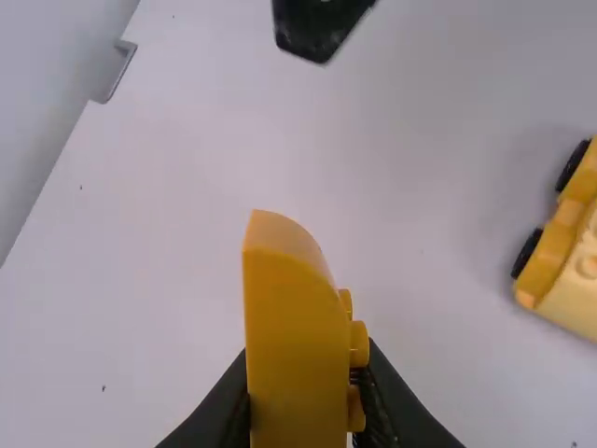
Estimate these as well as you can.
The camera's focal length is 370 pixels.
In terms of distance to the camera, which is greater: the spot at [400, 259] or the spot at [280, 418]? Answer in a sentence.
Looking at the spot at [400, 259] and the spot at [280, 418], the one further back is the spot at [400, 259].
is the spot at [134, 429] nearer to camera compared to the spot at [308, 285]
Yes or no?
no
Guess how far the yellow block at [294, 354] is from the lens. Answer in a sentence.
Measured from the camera, the yellow block at [294, 354] is 6 cm away.
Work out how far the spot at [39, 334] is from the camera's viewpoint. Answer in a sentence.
From the look of it, the spot at [39, 334] is 30 cm from the camera.
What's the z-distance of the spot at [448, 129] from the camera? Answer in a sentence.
The distance from the camera to the spot at [448, 129] is 21 cm.
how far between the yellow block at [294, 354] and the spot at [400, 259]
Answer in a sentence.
Taking depth into account, the yellow block at [294, 354] and the spot at [400, 259] are 15 cm apart.
